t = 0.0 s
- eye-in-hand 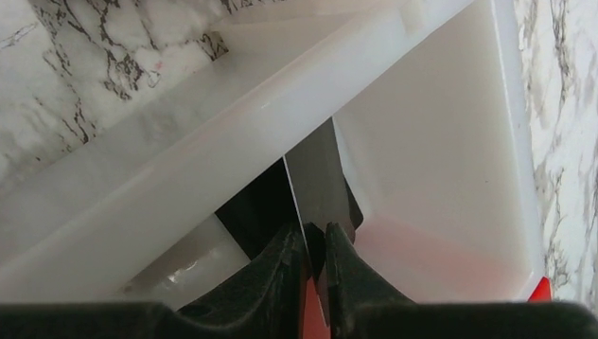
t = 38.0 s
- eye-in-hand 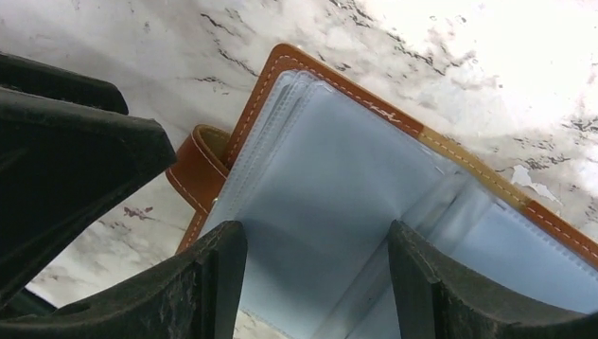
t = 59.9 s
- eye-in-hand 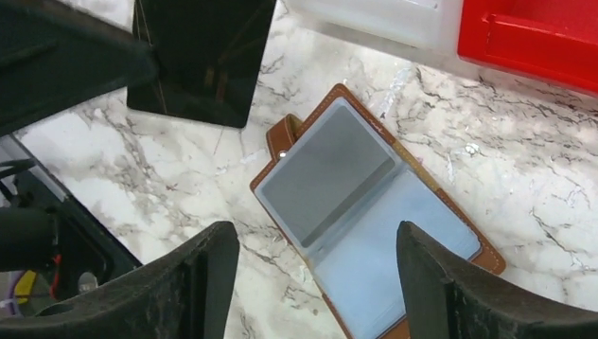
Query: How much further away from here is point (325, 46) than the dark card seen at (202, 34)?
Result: Something like 12 cm.
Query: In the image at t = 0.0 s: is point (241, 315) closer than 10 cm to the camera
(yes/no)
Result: Yes
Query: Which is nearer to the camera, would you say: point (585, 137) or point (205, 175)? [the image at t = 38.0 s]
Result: Point (585, 137) sits closer.
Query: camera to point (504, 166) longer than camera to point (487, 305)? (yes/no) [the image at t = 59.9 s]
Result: Yes
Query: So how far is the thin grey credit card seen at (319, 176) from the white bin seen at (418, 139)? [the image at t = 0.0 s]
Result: Best guess: 4 cm.
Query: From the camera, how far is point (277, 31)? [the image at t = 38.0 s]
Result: Somewhere near 14 cm.
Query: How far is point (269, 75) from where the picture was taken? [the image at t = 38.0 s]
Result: 15 cm.
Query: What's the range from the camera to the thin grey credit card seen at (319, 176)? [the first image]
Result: Around 15 cm.
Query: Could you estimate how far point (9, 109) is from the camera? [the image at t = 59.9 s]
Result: I'd estimate 17 cm.
